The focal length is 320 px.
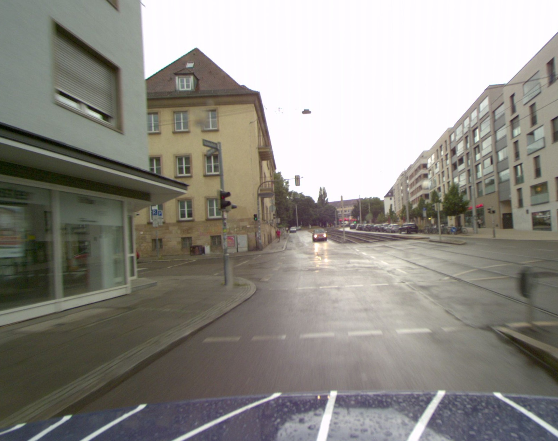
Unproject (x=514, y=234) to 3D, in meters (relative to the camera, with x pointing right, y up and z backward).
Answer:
(18.89, -1.13, -22.54)

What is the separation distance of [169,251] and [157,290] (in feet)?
65.3

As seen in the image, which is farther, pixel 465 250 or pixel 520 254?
pixel 465 250

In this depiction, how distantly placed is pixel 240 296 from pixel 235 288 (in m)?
1.02

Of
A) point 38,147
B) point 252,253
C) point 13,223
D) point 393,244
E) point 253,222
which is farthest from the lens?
point 253,222

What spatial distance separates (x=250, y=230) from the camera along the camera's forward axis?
2793cm

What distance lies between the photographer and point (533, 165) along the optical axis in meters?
31.0

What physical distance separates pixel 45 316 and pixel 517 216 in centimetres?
4391

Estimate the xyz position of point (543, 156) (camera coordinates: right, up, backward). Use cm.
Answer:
(2758, 676, -2904)

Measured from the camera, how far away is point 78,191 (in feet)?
24.8

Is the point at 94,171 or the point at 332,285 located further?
the point at 332,285

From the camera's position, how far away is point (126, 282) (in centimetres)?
852

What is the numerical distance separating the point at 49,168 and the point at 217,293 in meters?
4.51

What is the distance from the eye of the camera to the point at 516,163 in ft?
114

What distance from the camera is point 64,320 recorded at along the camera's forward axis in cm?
669

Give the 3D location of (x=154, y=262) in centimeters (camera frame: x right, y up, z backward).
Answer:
(-829, -295, -2396)

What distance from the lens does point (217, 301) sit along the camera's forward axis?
316 inches

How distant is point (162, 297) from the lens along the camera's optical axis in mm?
8650

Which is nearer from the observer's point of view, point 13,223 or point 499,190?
point 13,223

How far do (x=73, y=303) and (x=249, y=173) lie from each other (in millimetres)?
21944

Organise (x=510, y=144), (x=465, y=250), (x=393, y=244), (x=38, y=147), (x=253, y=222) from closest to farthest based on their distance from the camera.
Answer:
(x=38, y=147) < (x=465, y=250) < (x=393, y=244) < (x=253, y=222) < (x=510, y=144)

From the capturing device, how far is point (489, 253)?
39.1 ft

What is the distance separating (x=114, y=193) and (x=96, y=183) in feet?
3.39
